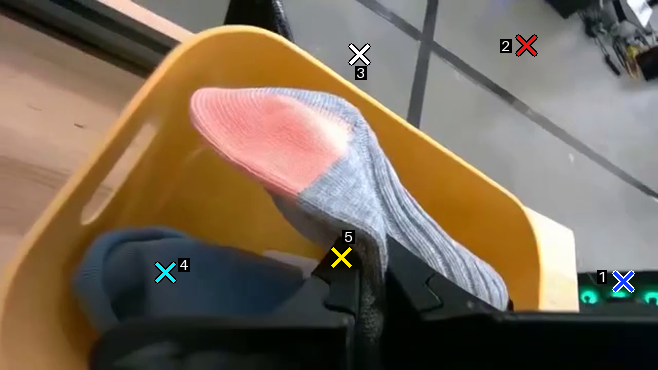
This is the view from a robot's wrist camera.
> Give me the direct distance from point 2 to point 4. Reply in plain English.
I get 99.3 inches.
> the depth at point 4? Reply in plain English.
Roughly 4.6 inches from the viewpoint.
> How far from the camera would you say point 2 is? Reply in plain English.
Approximately 82.5 inches.
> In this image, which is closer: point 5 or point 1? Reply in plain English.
I'd say point 5.
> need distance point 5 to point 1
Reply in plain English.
The distance is about 66.7 inches.
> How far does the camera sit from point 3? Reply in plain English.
The camera is 55.2 inches from point 3.
